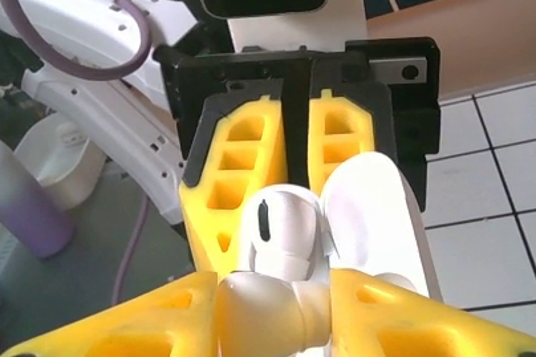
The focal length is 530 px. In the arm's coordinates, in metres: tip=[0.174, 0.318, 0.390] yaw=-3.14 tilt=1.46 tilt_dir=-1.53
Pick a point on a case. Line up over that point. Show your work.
Case: at (378, 209)
Going straight down, the gripper lands at: (276, 301)
Offset right in the image ≈ 0.021 m
Offset up in the image ≈ 0.022 m
Image right, in the arm's axes = (cos(yaw), sin(yaw)) = (cos(-3.14), sin(-3.14)) = (-1.000, -0.002)
Image up, in the arm's axes = (-sin(yaw), cos(yaw)) = (0.002, -1.000)
Move = offset right · image right + offset up · image up = 0.021 · (-1.000, -0.002) + 0.022 · (0.002, -1.000) = (-0.021, -0.022) m
Target = tip + move = (0.174, 0.318) + (-0.021, -0.022) = (0.153, 0.296) m
Length of the move = √((-0.021)² + (-0.022)²) = 0.030 m
Lined up before moving (within 0.02 m)? 0.030 ≥ 0.02, so no
